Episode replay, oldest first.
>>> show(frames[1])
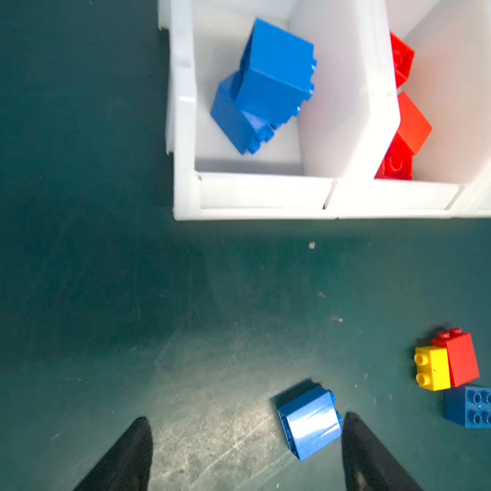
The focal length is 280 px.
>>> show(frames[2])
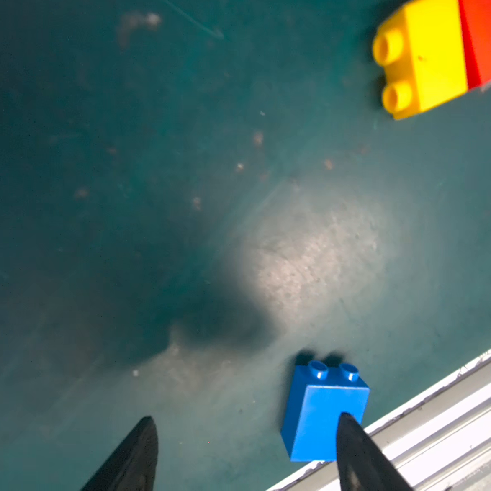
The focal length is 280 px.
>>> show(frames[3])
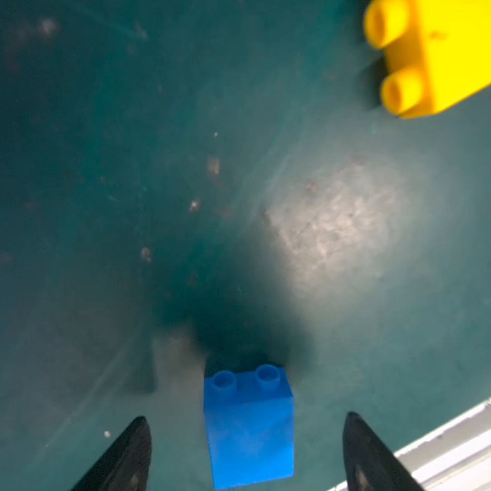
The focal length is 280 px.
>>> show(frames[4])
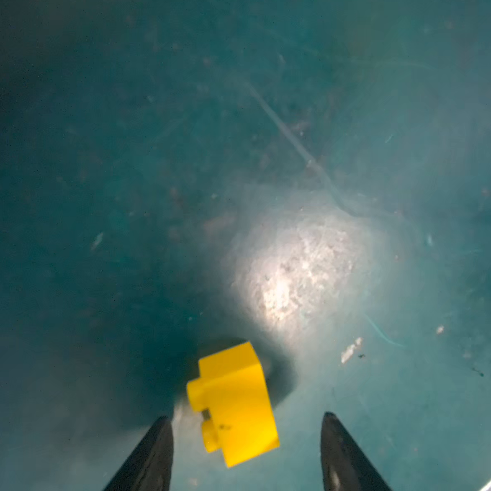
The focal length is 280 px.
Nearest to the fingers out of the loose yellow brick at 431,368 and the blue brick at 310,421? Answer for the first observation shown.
the blue brick
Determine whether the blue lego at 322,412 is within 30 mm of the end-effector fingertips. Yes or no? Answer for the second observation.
no
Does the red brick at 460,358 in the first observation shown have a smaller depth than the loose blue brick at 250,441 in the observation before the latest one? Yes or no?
no
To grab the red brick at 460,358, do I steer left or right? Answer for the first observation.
right
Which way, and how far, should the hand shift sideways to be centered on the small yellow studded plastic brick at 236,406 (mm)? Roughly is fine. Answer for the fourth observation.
left: 2 mm
